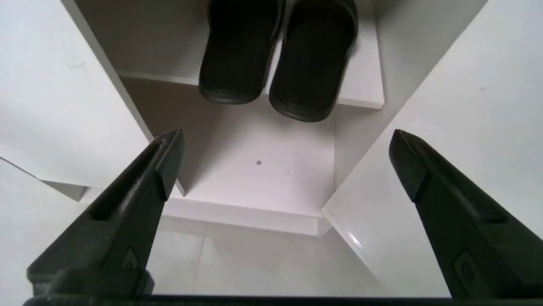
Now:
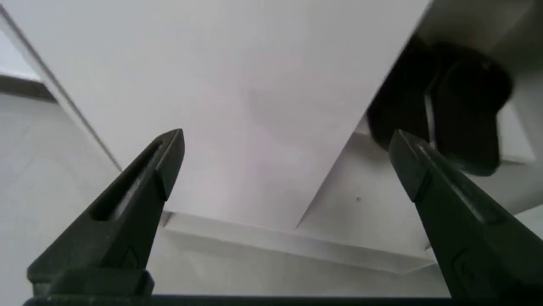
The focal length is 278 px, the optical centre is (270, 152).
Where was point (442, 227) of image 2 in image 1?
on the gripper
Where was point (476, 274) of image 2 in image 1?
on the gripper
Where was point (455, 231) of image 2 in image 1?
on the gripper
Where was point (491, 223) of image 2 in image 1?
on the gripper
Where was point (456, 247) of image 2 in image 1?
on the gripper
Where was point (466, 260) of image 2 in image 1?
on the gripper
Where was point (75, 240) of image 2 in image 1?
on the gripper
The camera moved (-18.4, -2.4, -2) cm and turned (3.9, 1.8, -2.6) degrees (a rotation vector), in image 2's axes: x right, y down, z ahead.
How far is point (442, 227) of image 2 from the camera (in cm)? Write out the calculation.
In image 1: it moves with the camera, so can't triangulate
Depth: about 9.0 cm
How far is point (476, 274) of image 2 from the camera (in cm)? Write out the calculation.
In image 1: it moves with the camera, so can't triangulate
Depth: about 7.3 cm
